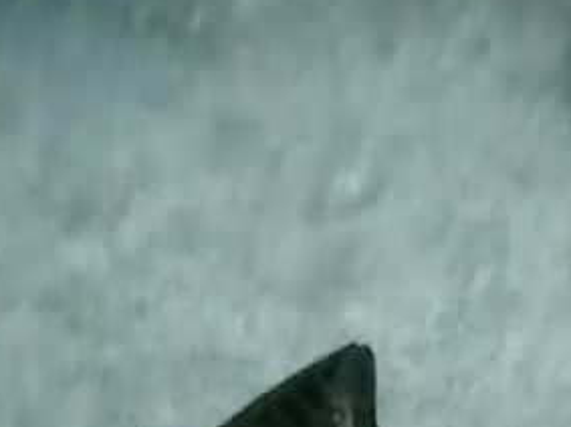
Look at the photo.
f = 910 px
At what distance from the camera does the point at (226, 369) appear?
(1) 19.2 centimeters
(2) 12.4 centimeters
1
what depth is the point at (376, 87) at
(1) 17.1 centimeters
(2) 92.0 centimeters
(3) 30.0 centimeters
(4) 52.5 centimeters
1
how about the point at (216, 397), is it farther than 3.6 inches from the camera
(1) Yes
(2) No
1
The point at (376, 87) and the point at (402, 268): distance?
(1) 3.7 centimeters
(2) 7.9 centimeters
1
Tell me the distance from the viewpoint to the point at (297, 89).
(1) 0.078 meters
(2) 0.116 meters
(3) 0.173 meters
3
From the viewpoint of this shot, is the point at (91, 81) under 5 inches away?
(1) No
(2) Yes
1
